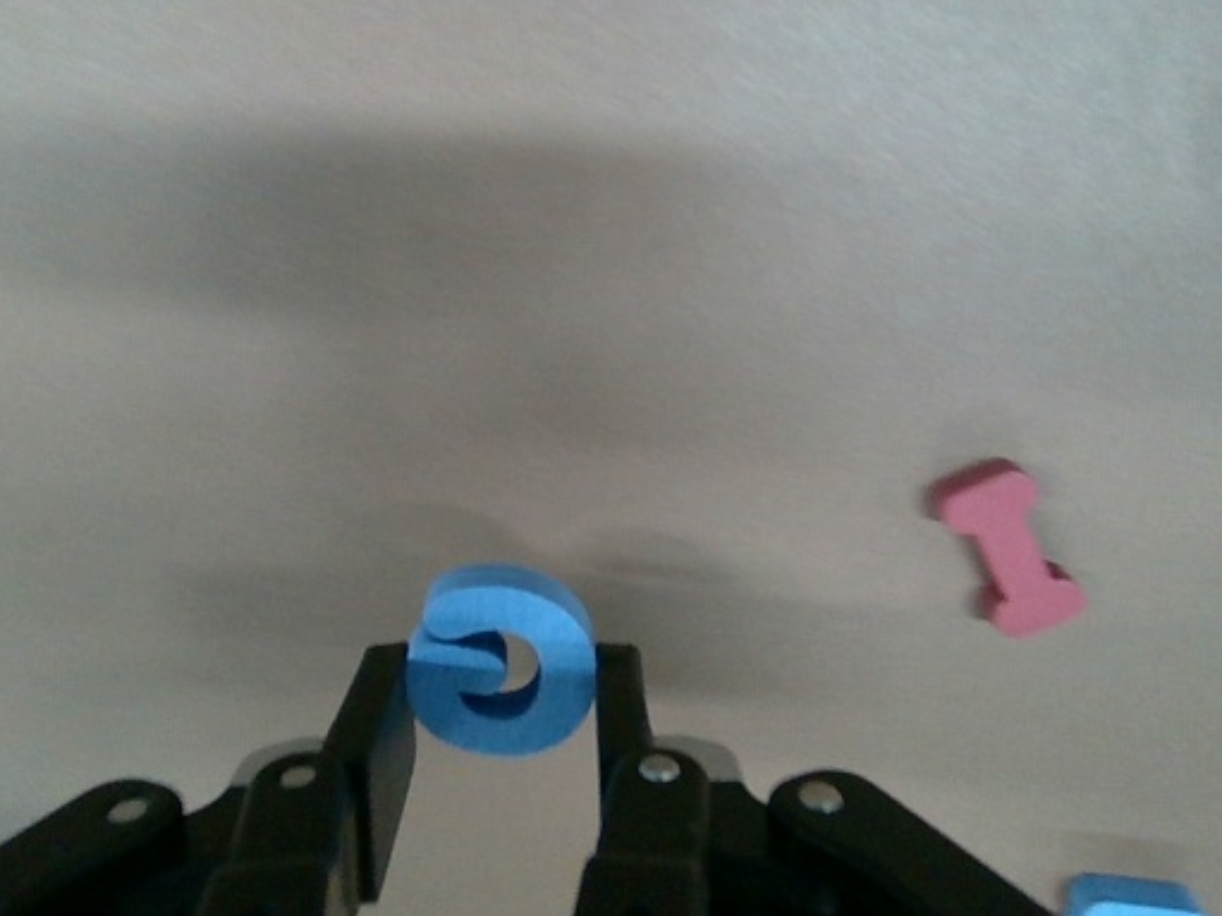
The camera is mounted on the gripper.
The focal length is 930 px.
| the round blue letter located at 500,663 width (centimeters) | 3.0 |
| the round blue letter located at 500,663 ↔ the red I-shaped letter located at 1012,546 distance (centimeters) | 9.4 |
